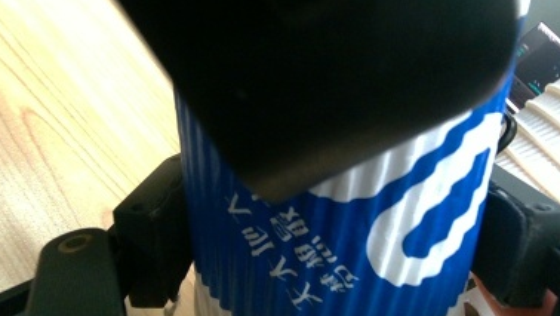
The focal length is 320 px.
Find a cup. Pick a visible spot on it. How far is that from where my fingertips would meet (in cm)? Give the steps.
Where the fingertips would meet: pixel (320, 169), depth ≈ 11.2 cm
Cup: pixel (338, 218), depth ≈ 5.0 cm
Forward = object depth − fingertip depth = 5.0 − 11.2 = -6.2 cm
Right of the fingertips ≈ -0.2 cm
Down from the fingertips ≈ 0.4 cm
Distance = √(forward² + right² + down²) = √((-6.2)² + (-0.2)² + 0.4²) = 6.2 cm
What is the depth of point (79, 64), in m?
0.178
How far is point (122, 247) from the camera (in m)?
0.065
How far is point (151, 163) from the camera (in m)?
0.163
